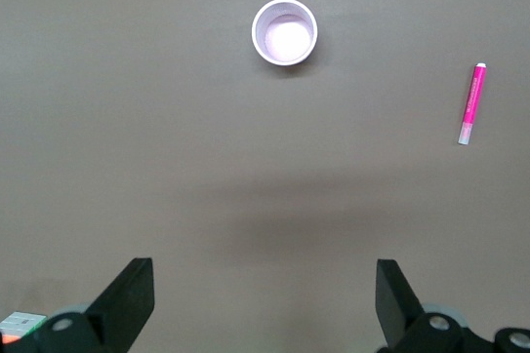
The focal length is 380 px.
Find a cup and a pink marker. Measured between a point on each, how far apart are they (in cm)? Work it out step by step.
Cup: at (283, 25), depth ≈ 58.3 cm
Pink marker: at (480, 67), depth ≈ 59.0 cm
Difference across the image ≈ 31.5 cm
Depth difference = 59.0 - 58.3 = 0.7 cm
Distance = sqrt(difference across the image^2 + depth difference^2) = sqrt(31.5^2 + 0.7^2) = 31.5 cm
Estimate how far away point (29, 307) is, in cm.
69.7
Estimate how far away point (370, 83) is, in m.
0.608
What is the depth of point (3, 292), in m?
0.694
